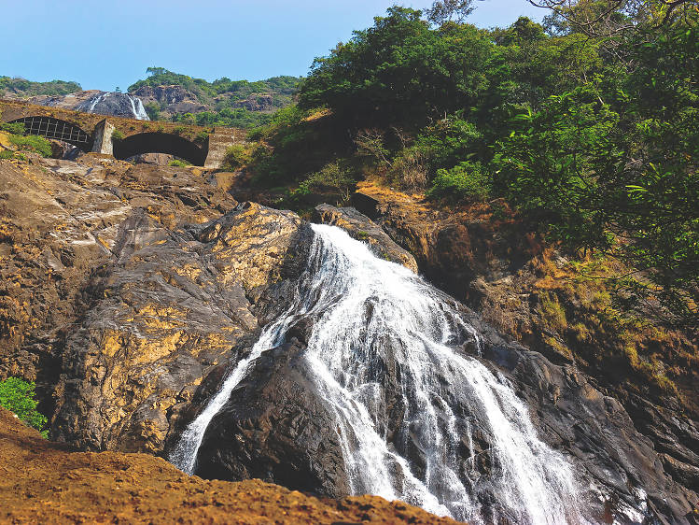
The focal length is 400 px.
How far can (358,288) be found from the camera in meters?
12.4

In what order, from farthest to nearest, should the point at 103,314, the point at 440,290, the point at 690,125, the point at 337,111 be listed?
the point at 337,111 > the point at 440,290 > the point at 103,314 > the point at 690,125

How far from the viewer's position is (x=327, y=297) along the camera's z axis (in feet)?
40.1

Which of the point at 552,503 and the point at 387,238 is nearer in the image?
the point at 552,503

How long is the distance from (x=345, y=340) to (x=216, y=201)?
11162mm

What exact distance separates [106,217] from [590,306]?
1576 centimetres

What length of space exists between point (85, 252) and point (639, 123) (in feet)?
43.5

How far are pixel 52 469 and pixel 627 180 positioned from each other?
8.75 metres

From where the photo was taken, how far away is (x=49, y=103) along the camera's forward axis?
7619 cm

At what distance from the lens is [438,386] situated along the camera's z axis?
8.97m

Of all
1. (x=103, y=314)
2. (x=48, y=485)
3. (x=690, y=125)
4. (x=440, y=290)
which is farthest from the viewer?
(x=440, y=290)

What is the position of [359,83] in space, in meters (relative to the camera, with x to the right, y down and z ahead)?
(0.59, -10.29, 23.09)

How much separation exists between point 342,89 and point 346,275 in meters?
14.3

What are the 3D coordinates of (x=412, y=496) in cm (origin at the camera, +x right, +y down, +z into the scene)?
(108, 403, 691)

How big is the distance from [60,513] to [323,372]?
586cm

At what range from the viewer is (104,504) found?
381cm

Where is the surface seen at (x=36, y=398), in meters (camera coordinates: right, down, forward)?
(-7.29, 3.16, 9.36)

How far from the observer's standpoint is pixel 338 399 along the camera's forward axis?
829 cm

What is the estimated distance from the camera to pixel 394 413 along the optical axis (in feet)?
27.6

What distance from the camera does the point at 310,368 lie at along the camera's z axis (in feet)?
28.9

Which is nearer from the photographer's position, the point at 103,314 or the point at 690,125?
the point at 690,125

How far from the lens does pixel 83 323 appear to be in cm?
943

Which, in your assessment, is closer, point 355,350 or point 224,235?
point 355,350
